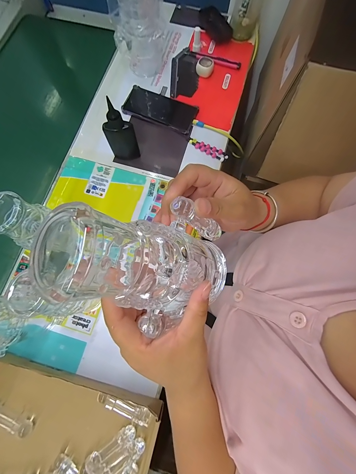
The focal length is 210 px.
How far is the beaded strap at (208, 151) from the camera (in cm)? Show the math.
Edges: (188, 140), (227, 158)
Physical size ≈ 9.5 cm
Apparent size = sqrt((227 - 188)^2 + (158 - 140)^2) = 43 px
Distance = focal length * physical size / apparent size = 210 * 9.5 / 43 = 46.4 cm
